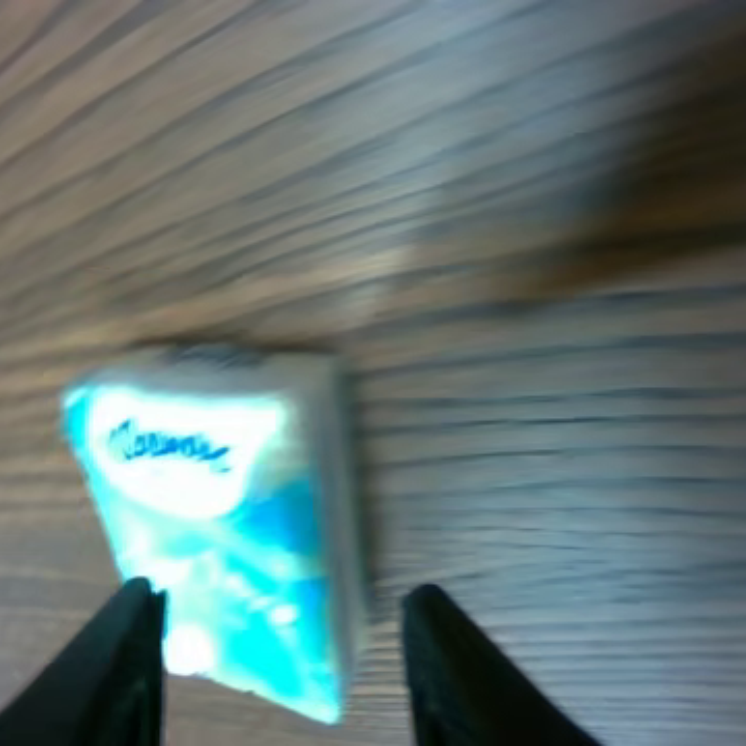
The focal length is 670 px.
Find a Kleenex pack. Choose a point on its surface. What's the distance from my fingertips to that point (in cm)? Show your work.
Where the fingertips would meet: pixel (301, 616), depth ≈ 9.5 cm
Kleenex pack: pixel (206, 425), depth ≈ 11.9 cm
Ahead = object depth - fingertip depth = 11.9 - 9.5 = 2.4 cm
Right of the fingertips ≈ -1.7 cm
Down from the fingertips ≈ -2.5 cm
Straight-line distance = √(ahead² + right² + down²) = √(2.4² + (-1.7)² + (-2.5)²) = 3.9 cm
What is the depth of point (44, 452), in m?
0.180
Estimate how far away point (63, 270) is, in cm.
14.9
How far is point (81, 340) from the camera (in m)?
0.157
